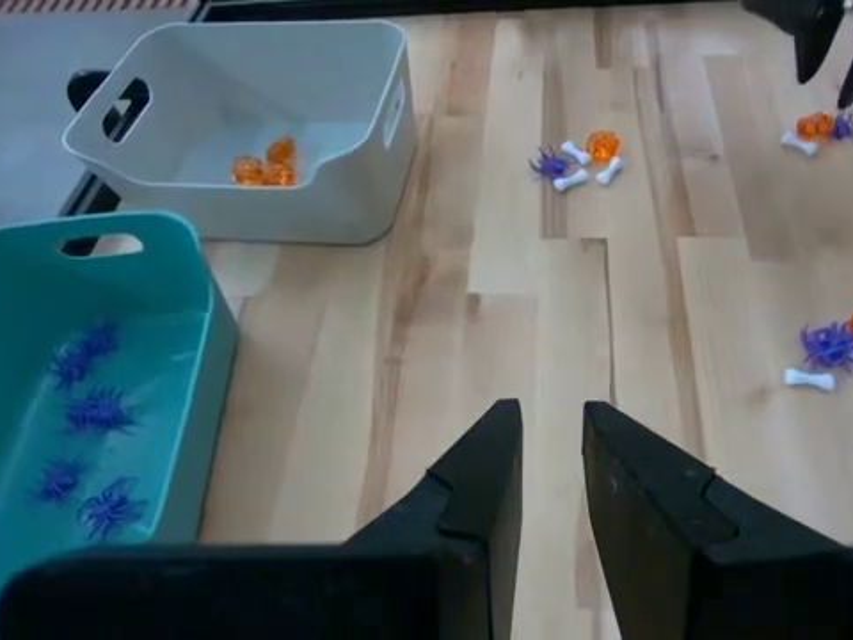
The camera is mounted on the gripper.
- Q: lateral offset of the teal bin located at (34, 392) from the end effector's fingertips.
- 28.4 cm left.
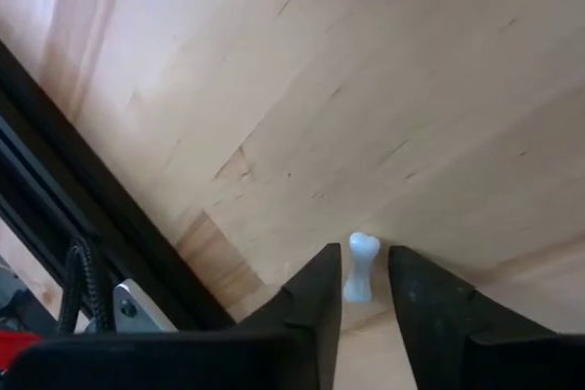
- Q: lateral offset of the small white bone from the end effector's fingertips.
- 0.3 cm left.
